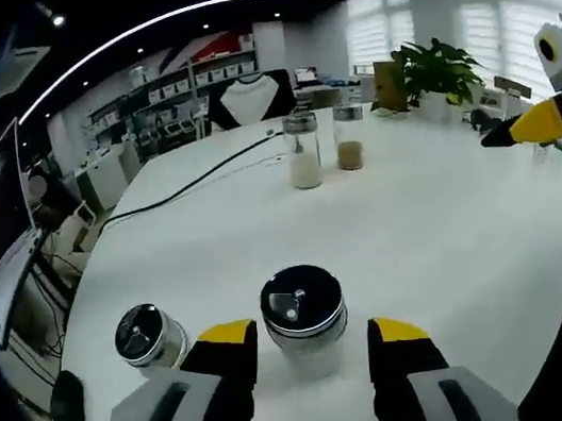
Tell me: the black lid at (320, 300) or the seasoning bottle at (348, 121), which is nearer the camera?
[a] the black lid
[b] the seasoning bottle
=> a
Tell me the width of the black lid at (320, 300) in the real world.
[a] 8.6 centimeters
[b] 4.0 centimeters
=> b
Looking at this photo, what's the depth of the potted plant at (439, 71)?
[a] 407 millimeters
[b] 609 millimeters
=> b
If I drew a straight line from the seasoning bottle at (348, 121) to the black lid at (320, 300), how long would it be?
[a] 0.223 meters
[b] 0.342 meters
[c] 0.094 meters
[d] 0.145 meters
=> b
